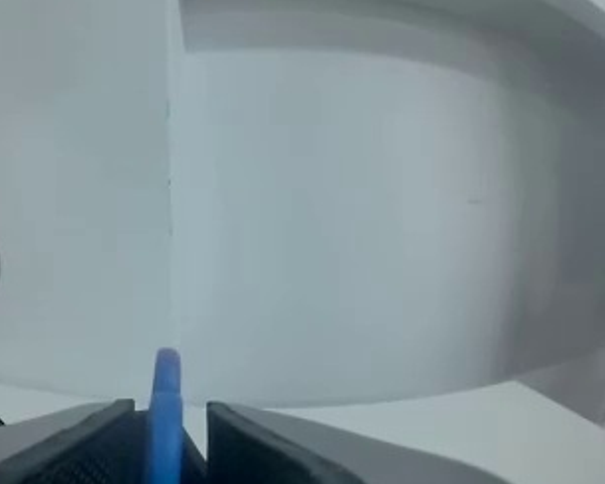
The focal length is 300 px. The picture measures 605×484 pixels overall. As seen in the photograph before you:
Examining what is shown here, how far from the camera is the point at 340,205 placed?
56.3 cm

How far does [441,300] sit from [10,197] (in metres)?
0.76

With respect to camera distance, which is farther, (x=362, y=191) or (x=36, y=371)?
(x=362, y=191)

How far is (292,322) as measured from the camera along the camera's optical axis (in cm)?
54.6

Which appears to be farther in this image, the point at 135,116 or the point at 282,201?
the point at 282,201

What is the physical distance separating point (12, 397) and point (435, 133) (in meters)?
0.84

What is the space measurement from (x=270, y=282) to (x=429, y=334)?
1.138 feet

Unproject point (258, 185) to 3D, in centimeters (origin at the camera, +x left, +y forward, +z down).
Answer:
(7.2, 52.2, -9.9)

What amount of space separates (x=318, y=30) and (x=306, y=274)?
1.538 ft

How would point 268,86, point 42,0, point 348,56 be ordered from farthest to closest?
point 348,56 > point 268,86 > point 42,0

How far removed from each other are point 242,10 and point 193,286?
1.777ft

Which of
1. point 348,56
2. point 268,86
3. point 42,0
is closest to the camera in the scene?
point 42,0

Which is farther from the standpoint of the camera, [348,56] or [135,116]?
[348,56]

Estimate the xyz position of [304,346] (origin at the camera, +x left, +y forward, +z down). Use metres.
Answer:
(-0.010, 0.553, 0.189)

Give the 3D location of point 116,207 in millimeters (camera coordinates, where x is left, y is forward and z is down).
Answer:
(203, 289, -42)

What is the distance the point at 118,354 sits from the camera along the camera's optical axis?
29.0 cm

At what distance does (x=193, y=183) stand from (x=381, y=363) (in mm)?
495

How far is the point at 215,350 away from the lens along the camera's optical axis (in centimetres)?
50.8

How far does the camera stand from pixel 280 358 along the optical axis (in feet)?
1.78

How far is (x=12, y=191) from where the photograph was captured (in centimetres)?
25.1

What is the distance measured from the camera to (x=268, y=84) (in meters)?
0.53

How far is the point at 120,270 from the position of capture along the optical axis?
0.954 ft

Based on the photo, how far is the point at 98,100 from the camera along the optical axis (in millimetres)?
281
